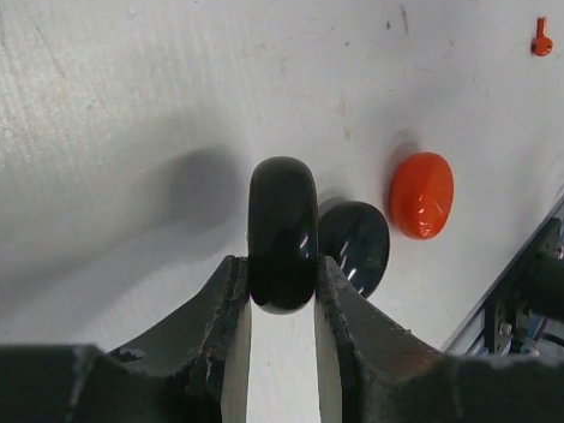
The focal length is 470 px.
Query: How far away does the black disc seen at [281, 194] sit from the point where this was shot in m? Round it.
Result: 0.13
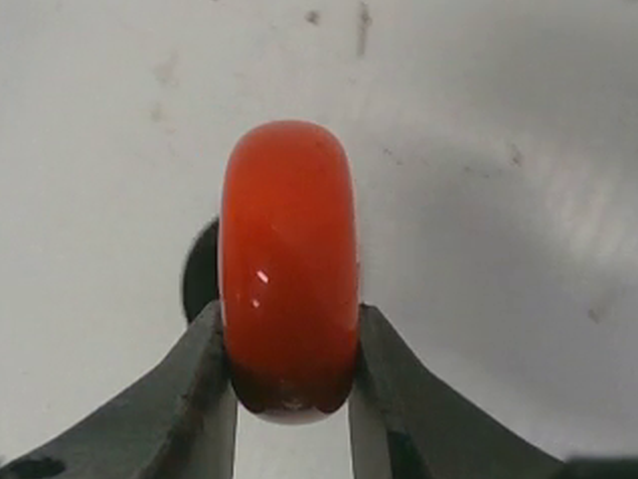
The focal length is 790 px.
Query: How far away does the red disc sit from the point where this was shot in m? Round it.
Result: 0.11
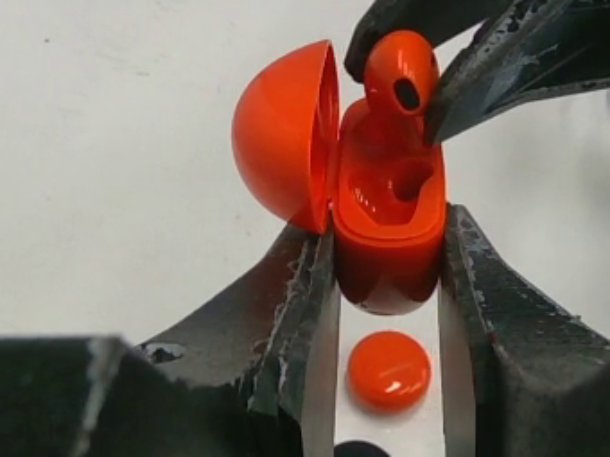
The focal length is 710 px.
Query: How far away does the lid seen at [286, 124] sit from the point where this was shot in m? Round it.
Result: 0.12
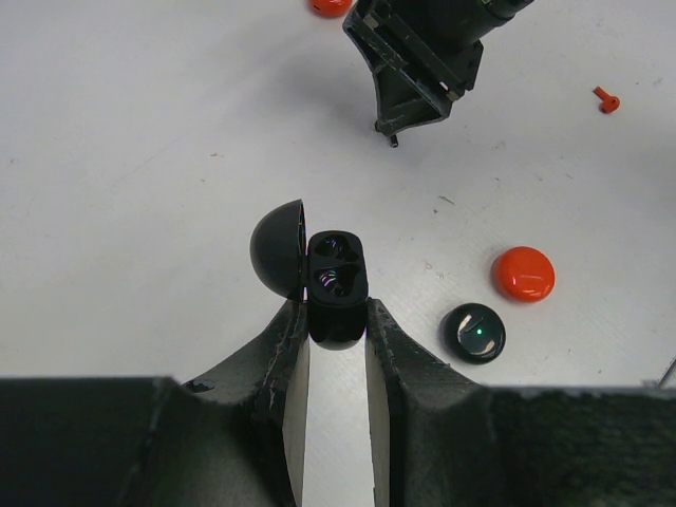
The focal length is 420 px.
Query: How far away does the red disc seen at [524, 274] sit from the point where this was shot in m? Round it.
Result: 0.34
